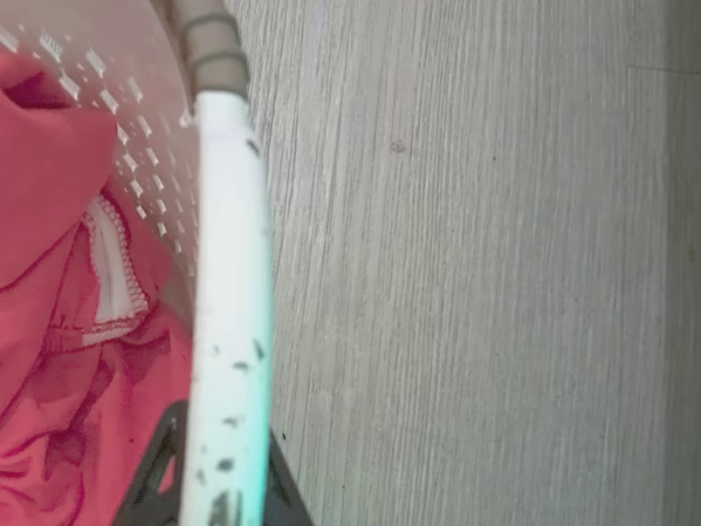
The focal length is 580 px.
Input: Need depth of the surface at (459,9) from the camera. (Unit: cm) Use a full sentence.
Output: From where the picture was taken, the surface at (459,9) is about 29 centimetres away.
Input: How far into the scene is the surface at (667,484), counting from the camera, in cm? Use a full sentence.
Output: From the look of it, the surface at (667,484) is 25 centimetres from the camera.
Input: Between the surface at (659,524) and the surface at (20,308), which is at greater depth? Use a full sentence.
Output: Between the surface at (659,524) and the surface at (20,308), the more distant from the lens is the surface at (659,524).
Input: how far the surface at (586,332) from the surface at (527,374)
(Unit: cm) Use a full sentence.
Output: The actual distance between the surface at (586,332) and the surface at (527,374) is close to 3 centimetres.
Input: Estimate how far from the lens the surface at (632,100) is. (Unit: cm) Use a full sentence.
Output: The distance from the camera to the surface at (632,100) is 29 centimetres.
